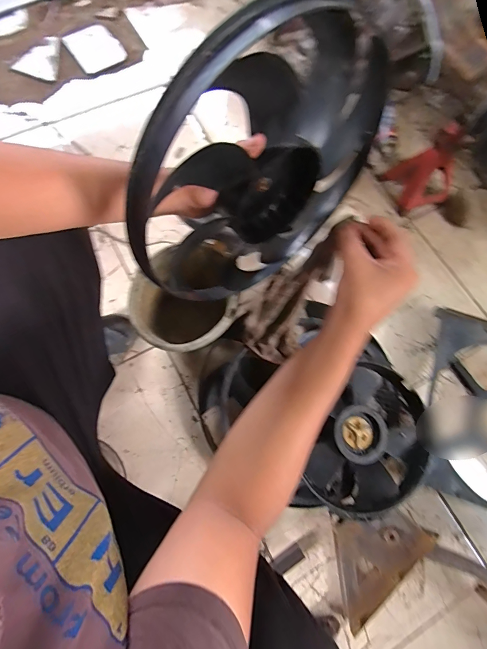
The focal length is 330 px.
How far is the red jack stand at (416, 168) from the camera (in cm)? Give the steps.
Endpoints: (381, 182), (459, 124)
Real size ≈ 26.9 cm
Size in pixels = √((459 - 381)² + (182 - 124)²) = 97 px
Depth = focal length · real size / size in pixels = 330 · 26.9 / 97 = 91.5 cm
